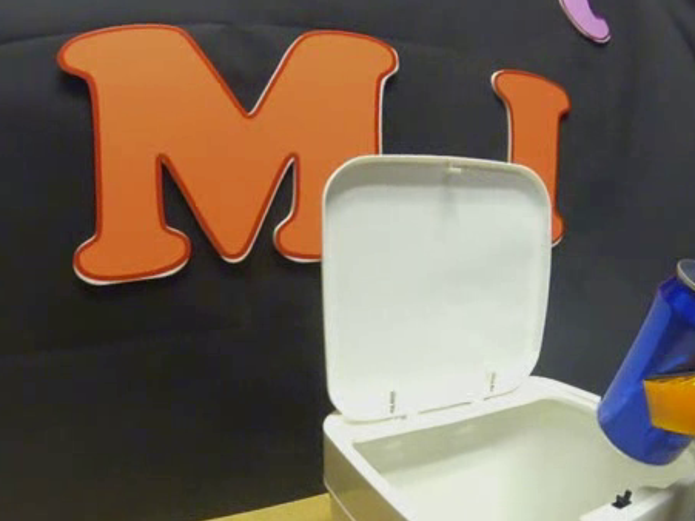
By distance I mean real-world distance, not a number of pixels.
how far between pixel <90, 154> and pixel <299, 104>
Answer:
About 9.7 in.
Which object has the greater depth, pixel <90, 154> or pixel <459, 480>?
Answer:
Pixel <90, 154>.
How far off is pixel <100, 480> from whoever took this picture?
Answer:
About 20.0 in.
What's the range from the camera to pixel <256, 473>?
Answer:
About 23.6 in.
